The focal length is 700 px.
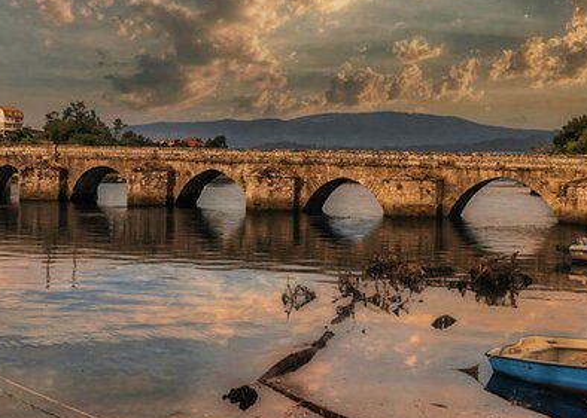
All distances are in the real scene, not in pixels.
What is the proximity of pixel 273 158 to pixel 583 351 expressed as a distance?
189ft

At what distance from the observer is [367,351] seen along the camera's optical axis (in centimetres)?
2362

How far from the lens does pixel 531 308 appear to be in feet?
103

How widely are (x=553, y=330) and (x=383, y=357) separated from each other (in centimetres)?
796

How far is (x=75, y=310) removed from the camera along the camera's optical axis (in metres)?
29.3

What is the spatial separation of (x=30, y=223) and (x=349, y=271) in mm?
35177

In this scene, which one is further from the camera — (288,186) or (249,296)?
(288,186)

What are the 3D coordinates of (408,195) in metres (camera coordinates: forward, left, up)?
(69.23, -11.41, 1.34)

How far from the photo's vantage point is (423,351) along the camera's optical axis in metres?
23.6

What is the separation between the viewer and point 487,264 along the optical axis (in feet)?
122

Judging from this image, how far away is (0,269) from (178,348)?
20138mm

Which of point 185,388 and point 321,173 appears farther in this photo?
point 321,173

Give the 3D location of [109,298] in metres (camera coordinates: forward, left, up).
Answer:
(32.24, 8.49, -4.12)

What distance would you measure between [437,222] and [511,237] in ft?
29.2

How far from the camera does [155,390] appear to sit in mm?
19155

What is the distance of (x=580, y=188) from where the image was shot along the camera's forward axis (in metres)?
63.4

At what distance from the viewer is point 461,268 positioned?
4188 cm

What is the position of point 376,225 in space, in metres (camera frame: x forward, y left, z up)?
(68.40, -8.06, -1.59)

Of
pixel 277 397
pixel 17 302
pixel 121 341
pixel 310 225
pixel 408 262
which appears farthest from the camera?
pixel 310 225

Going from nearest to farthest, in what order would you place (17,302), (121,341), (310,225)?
(121,341) < (17,302) < (310,225)

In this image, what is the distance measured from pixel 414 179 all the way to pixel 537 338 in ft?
159

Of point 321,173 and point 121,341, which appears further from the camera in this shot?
point 321,173

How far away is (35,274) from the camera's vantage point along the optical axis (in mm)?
38015
